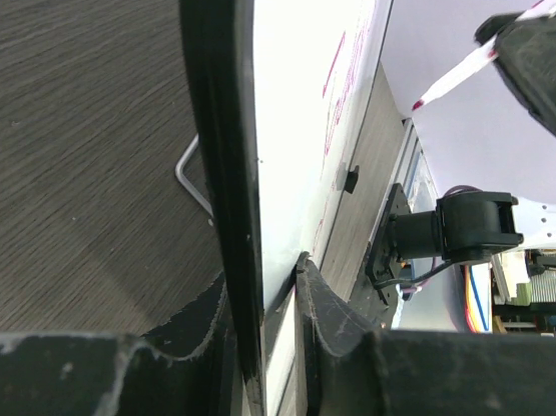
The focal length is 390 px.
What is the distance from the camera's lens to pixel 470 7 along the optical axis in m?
0.61

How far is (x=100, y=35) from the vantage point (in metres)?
0.23

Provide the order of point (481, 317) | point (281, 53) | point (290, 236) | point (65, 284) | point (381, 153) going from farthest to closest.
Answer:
point (481, 317)
point (381, 153)
point (65, 284)
point (290, 236)
point (281, 53)

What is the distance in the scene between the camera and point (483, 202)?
0.46 metres

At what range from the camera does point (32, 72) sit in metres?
0.19

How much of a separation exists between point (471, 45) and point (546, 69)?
1.654ft

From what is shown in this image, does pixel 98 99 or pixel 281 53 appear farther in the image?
pixel 98 99

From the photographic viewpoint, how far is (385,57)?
0.70m

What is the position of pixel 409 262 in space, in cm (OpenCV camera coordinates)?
(19.1, 8.0, 57.1)

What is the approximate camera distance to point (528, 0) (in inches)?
22.66

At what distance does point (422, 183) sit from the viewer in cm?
75.0

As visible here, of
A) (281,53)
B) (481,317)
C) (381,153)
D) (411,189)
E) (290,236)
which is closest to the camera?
(281,53)

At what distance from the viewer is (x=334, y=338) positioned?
0.07m

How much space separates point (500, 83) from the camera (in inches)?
26.27

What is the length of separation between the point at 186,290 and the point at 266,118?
0.657 ft

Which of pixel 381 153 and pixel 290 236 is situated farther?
pixel 381 153

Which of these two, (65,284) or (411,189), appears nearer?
(65,284)

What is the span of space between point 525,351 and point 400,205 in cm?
58.4

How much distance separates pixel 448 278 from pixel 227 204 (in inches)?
31.94

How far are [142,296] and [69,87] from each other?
118 mm

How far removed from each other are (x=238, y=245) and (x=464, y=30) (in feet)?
2.29

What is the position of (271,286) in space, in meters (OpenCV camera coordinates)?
(-0.002, 0.021, 0.102)

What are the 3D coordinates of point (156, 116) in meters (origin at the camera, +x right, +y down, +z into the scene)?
(-0.077, -0.058, 0.249)
